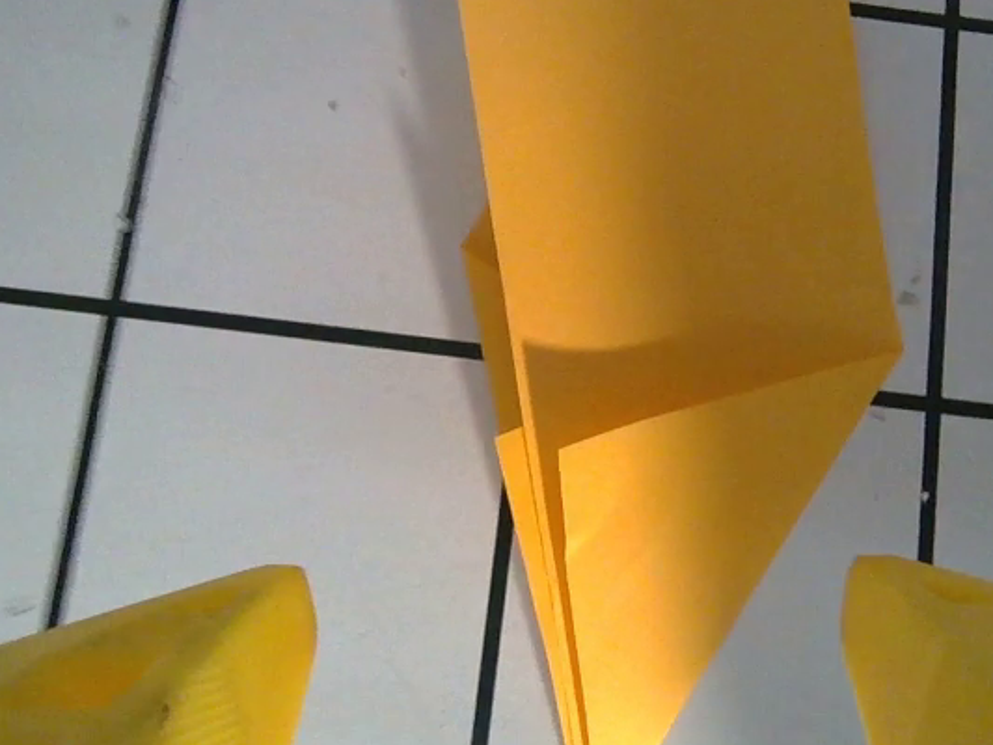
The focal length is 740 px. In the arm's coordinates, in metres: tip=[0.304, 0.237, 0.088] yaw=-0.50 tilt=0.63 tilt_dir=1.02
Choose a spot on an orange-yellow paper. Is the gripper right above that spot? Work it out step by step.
Orange-yellow paper: pixel (680, 289)
Spot straight below the gripper: (562, 547)
Error right in the image: about 0.027 m
Error up in the image: about 0.053 m
Image right, in the arm's axes = (cos(yaw), sin(yaw)) = (cos(-0.50), sin(-0.50)) = (0.878, -0.479)
Image up, in the arm's axes = (-sin(yaw), cos(yaw)) = (0.479, 0.878)
Move = error right * image right + error up * image up = 0.027 * (0.878, -0.479) + 0.053 * (0.479, 0.878) = (0.049, 0.034) m
Goal = tip + move = (0.304, 0.237) + (0.049, 0.034) = (0.353, 0.271) m
Length of the move = sqrt(0.049^2 + 0.034^2) = 0.060 m
Lined up (within 0.02 m)? 0.060 >= 0.02, so no
